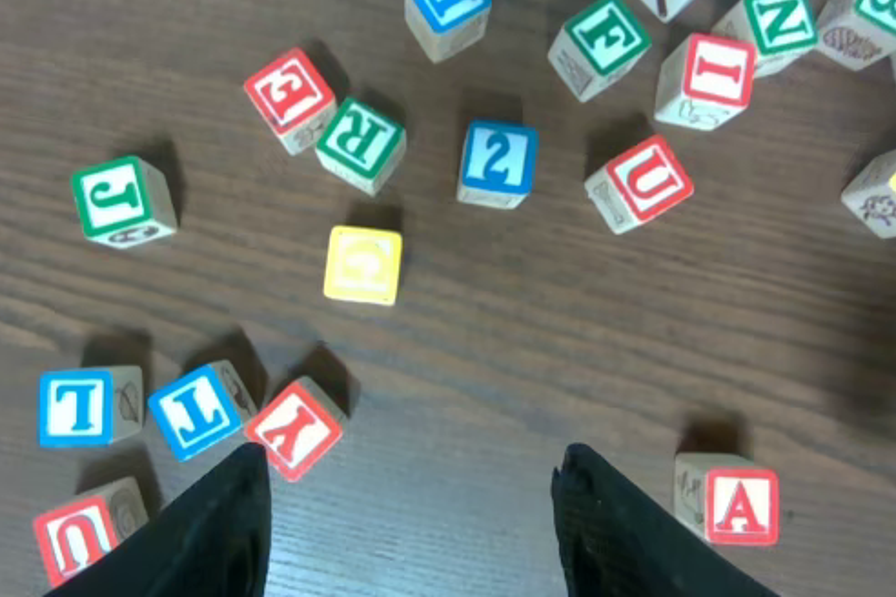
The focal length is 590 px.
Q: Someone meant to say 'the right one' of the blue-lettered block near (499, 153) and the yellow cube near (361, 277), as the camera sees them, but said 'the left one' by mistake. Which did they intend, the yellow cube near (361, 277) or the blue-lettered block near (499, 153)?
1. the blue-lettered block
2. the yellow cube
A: 1. the blue-lettered block
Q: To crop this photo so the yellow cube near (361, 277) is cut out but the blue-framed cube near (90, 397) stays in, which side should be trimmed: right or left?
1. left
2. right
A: 2. right
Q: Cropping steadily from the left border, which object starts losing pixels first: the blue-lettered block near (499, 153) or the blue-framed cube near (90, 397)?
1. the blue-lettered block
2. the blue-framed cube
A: 2. the blue-framed cube
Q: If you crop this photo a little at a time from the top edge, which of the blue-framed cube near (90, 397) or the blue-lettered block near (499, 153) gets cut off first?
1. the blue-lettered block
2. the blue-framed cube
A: 1. the blue-lettered block
